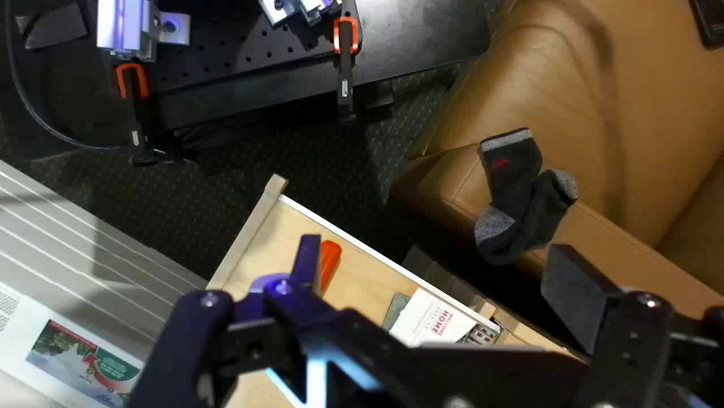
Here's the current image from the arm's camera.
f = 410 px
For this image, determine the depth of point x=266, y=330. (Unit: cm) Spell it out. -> eleven centimetres
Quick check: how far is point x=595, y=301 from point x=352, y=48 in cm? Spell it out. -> forty-one centimetres
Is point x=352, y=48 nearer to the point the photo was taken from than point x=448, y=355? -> no
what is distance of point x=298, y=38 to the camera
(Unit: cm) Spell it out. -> forty-nine centimetres
